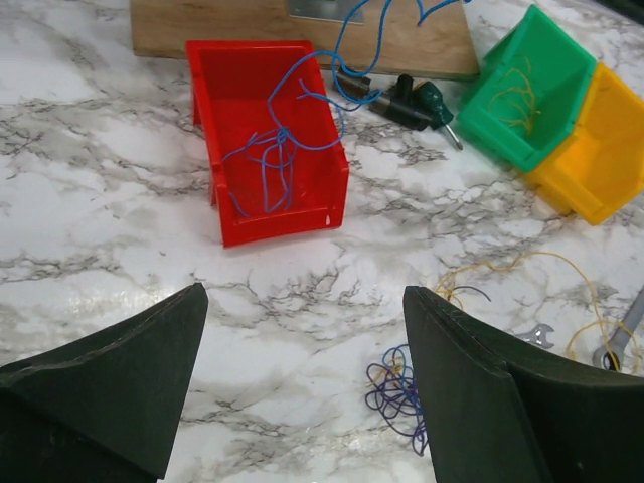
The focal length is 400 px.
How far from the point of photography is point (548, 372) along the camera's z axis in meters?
0.068

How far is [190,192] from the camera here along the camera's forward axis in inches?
15.36

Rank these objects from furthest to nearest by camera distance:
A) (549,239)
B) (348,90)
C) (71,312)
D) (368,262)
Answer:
(549,239) → (348,90) → (368,262) → (71,312)

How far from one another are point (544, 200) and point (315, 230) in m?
0.347

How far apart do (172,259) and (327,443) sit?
0.228m

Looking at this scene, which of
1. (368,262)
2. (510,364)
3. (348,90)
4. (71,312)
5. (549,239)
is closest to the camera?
(510,364)

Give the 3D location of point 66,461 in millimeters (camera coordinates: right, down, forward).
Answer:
(-45, 38, 68)

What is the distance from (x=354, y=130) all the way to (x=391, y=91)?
82 millimetres

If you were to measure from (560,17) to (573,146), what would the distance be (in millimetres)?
248

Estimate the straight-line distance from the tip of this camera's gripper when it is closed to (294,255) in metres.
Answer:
0.260

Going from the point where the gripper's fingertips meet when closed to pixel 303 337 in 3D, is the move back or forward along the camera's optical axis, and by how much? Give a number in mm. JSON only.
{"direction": "forward", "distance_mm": 241}

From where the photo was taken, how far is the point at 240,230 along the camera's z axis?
13.96 inches

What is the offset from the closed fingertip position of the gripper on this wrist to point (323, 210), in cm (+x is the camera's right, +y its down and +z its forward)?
(0.5, -5.3, 23.2)

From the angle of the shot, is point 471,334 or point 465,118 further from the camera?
point 465,118

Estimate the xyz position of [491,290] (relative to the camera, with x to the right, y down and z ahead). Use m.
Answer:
(0.202, 0.053, 0.474)

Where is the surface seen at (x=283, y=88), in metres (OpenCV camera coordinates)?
(-0.045, -0.172, 0.428)

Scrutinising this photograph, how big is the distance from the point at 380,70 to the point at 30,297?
0.445 meters

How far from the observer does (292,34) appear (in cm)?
45.9

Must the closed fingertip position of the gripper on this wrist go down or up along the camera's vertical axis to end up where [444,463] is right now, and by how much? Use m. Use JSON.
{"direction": "down", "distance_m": 0.038}

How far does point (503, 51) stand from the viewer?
0.499 meters

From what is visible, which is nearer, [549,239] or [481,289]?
[481,289]

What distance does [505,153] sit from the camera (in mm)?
497

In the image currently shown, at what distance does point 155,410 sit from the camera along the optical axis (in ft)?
0.326

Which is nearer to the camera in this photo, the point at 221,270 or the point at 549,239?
the point at 221,270

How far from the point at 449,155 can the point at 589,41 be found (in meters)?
0.402

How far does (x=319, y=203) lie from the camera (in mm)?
415

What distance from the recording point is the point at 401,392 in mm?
408
